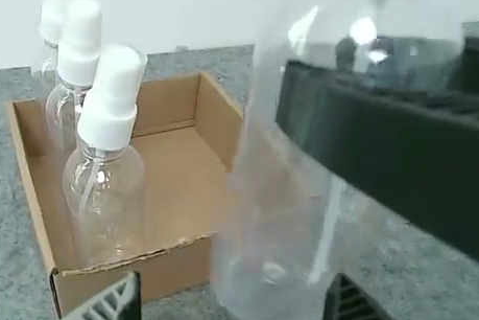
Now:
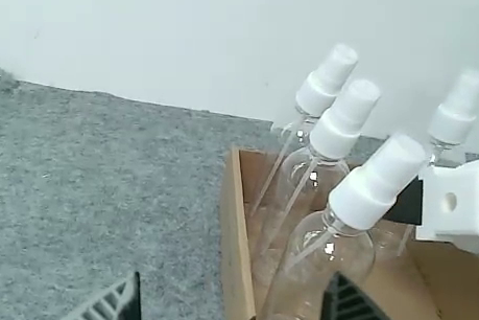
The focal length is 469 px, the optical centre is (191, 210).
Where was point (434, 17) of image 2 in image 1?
out of view
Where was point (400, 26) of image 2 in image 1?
out of view
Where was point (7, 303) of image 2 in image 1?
out of view
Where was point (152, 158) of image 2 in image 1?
out of view
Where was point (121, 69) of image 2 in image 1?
out of view
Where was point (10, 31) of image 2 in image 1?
out of view
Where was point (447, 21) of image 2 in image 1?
out of view
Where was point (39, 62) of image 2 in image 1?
out of view
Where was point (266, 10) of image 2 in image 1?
out of view
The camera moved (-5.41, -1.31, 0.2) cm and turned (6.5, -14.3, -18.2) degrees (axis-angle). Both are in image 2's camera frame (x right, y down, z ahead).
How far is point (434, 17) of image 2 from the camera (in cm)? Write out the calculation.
Match in image 1: out of view, so can't triangulate
Depth ≈ 47.9 cm
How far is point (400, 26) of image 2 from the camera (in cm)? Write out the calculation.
Match in image 1: out of view, so can't triangulate
Depth ≈ 49.1 cm
